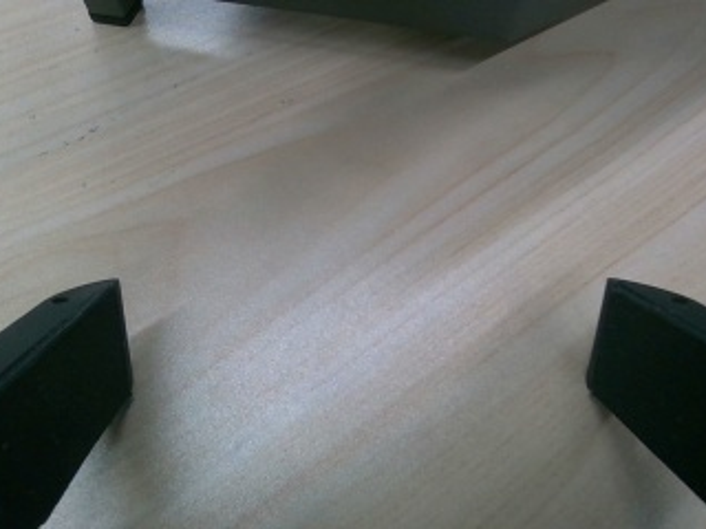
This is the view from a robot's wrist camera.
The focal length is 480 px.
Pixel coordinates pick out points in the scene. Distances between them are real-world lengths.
As the crow flies, the point at column 151, row 228 to the point at column 554, row 483 is 7.9 centimeters.
The camera is separated from the point at column 151, row 228 by 8.7 centimeters.
Looking through the camera, the point at column 276, row 444 is about 7.1 centimeters away.
The point at column 554, row 483 is at a depth of 7.2 centimeters.
From the lens, the point at column 561, row 508 is about 7.0 centimeters away.
